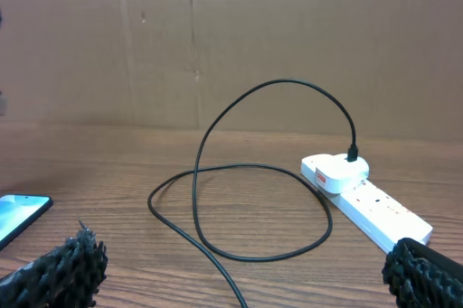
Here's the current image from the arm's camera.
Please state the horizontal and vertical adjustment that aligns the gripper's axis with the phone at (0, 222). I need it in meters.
left: 0.311 / down: 0.165
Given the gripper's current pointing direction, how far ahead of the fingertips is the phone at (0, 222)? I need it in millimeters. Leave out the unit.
210
